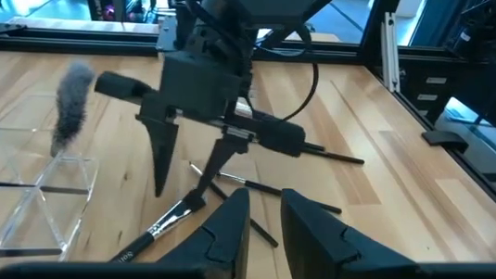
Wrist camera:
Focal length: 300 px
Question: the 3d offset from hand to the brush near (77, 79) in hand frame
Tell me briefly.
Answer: Looks like 0.128 meters left, 0.030 meters up and 0.125 meters forward.

